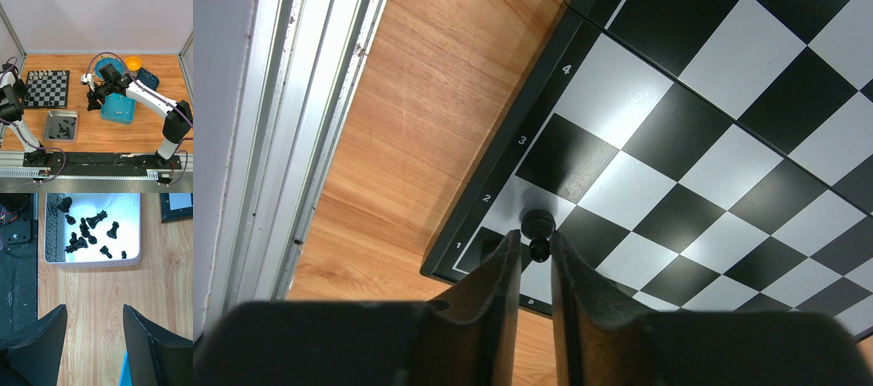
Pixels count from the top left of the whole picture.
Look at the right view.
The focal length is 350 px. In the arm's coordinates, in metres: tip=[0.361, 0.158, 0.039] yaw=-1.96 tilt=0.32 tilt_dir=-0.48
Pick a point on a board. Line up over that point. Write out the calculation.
Board: pixel (641, 161)
Spot straight below the gripper: (536, 237)
Offset right in the image ~ 0.044 m
Offset up in the image ~ 0.031 m
Image right, in the arm's axes = (cos(yaw), sin(yaw)) = (cos(-1.96), sin(-1.96)) = (-0.379, -0.925)
Image up, in the arm's axes = (-sin(yaw), cos(yaw)) = (0.925, -0.379)
Move = offset right * image right + offset up * image up = 0.044 * (-0.379, -0.925) + 0.031 * (0.925, -0.379) = (0.012, -0.052) m
Target = tip + move = (0.361, 0.158) + (0.012, -0.052) = (0.373, 0.106) m
Distance to move = sqrt(0.012**2 + (-0.052)**2) = 0.053 m
Lined up already (within 0.02 m)? 0.053 >= 0.02, so no
